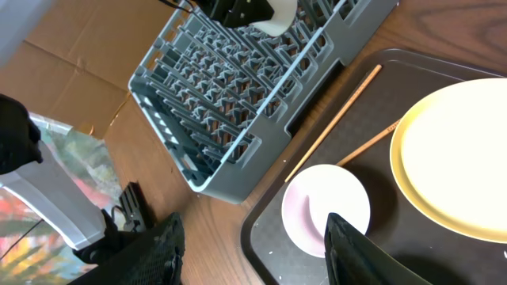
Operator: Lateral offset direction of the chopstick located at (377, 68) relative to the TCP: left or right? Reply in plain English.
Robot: I'm going with right.
